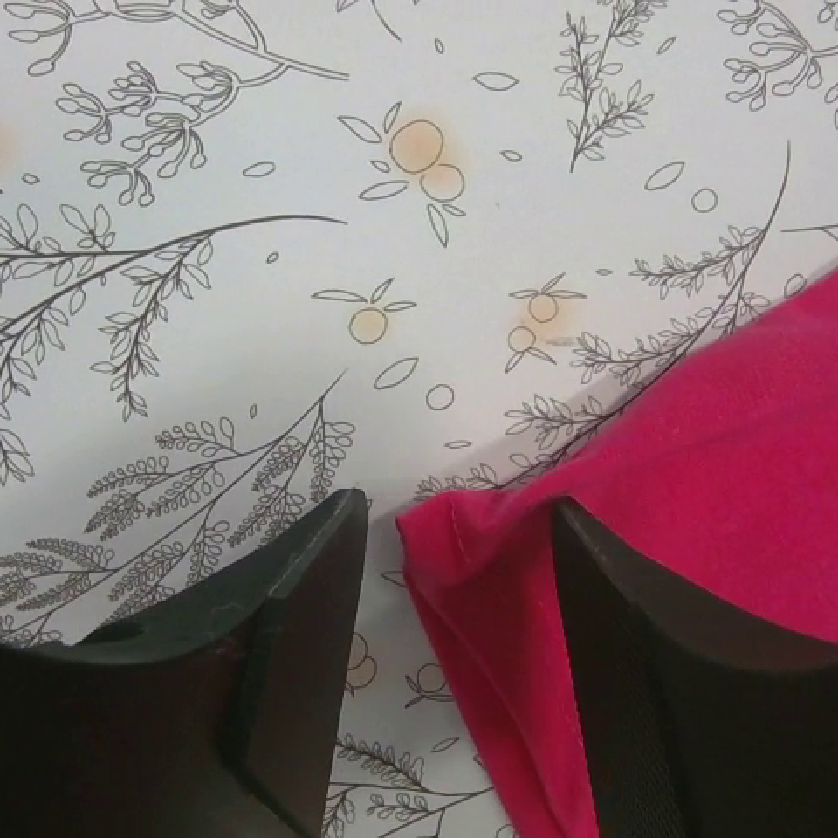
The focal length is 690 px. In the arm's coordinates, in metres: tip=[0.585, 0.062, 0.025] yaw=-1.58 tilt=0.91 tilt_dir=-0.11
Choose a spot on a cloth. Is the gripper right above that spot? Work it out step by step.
Cloth: at (828, 470)
Spot straight below the gripper: (451, 506)
Gap right in the picture: about 0.090 m
Gap up in the picture: about 0.008 m
Picture right, in the arm's axes = (cos(yaw), sin(yaw)) = (cos(-1.58), sin(-1.58)) = (-0.009, -1.000)
Picture up, in the arm's axes = (-sin(yaw), cos(yaw)) = (1.000, -0.009)
Move = gap right * picture right + gap up * picture up = 0.090 * (-0.009, -1.000) + 0.008 * (1.000, -0.009) = (0.007, -0.090) m
Goal = tip + move = (0.585, 0.062) + (0.007, -0.090) = (0.592, -0.028) m
Distance to move = sqrt(0.007^2 + (-0.090)^2) = 0.090 m
Lined up (within 0.02 m)? 0.090 >= 0.02, so no
